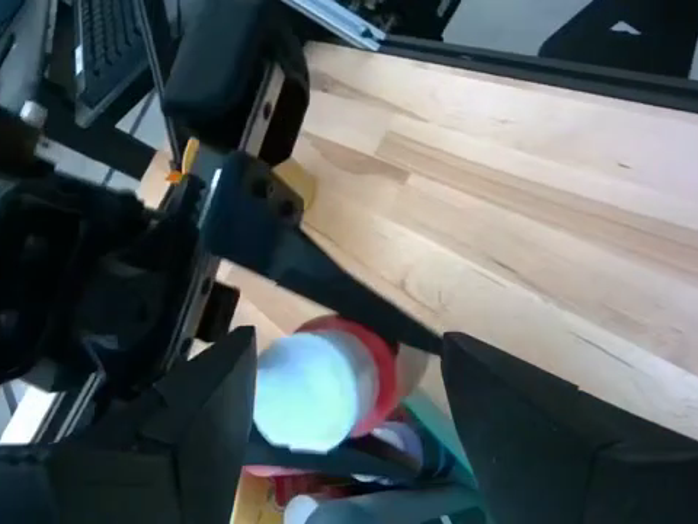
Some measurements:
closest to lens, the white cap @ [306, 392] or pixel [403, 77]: the white cap @ [306, 392]
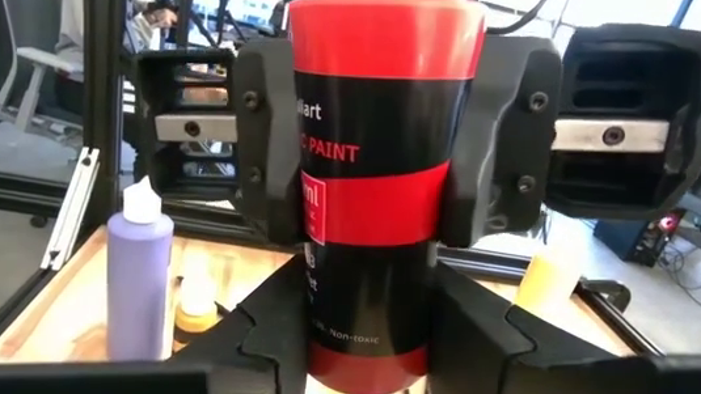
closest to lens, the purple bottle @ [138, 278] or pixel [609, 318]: the purple bottle @ [138, 278]
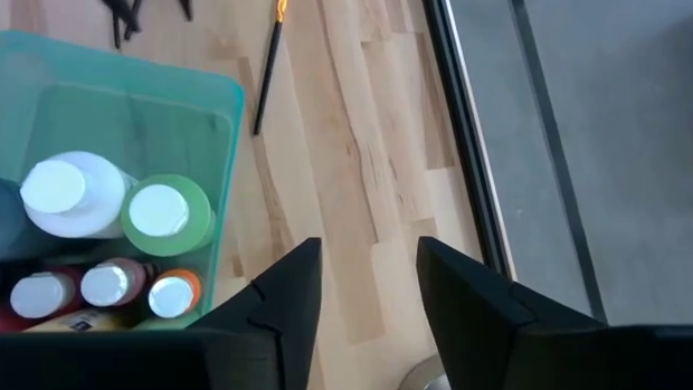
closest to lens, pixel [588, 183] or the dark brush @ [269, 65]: the dark brush @ [269, 65]
